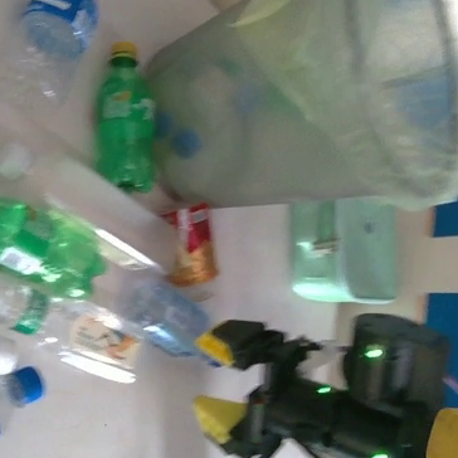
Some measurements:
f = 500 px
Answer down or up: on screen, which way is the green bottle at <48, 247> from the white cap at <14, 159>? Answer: down
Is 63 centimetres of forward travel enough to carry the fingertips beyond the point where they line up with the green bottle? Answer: yes
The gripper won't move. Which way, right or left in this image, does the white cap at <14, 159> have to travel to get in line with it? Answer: right
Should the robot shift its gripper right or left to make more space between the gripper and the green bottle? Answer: right
